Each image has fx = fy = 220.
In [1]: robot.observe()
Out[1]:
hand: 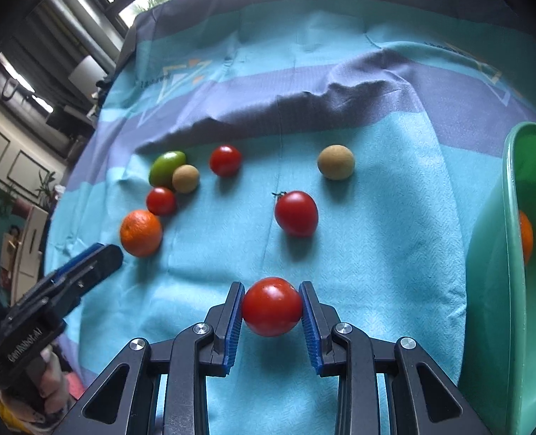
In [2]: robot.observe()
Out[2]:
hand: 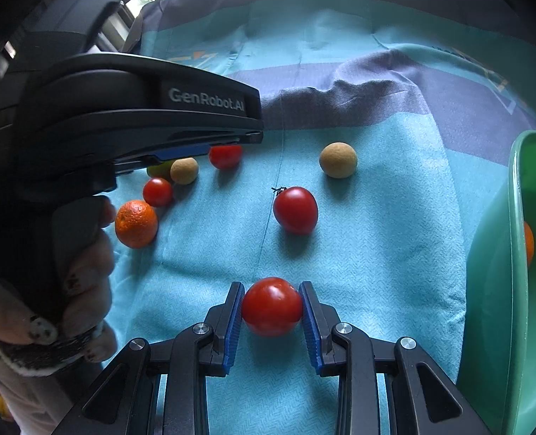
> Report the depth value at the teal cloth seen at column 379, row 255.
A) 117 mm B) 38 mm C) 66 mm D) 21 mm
A
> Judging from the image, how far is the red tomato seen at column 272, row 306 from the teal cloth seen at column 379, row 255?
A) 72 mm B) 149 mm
A
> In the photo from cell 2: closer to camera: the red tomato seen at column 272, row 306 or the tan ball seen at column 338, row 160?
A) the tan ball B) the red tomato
B
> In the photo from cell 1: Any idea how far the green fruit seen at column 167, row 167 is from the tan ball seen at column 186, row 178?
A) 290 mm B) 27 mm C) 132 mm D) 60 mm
B
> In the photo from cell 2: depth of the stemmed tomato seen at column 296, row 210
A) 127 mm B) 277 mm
A
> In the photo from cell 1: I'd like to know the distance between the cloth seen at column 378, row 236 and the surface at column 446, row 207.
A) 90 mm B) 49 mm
B
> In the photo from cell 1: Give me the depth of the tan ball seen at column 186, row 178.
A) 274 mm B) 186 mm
B
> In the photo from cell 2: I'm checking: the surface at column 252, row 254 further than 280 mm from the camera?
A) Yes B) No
B
